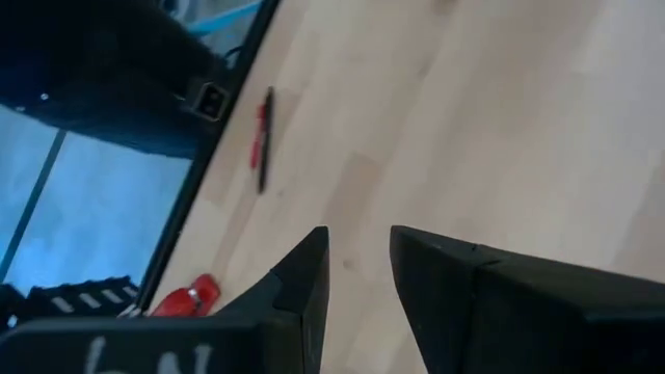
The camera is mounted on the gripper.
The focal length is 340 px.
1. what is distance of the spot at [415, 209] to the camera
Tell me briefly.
15.0in from the camera.
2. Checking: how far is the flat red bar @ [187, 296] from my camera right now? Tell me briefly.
16.7in from the camera.
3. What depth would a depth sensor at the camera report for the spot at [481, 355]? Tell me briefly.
Somewhere near 2.3in.
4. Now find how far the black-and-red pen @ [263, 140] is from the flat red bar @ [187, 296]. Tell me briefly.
Close to 8.8in.
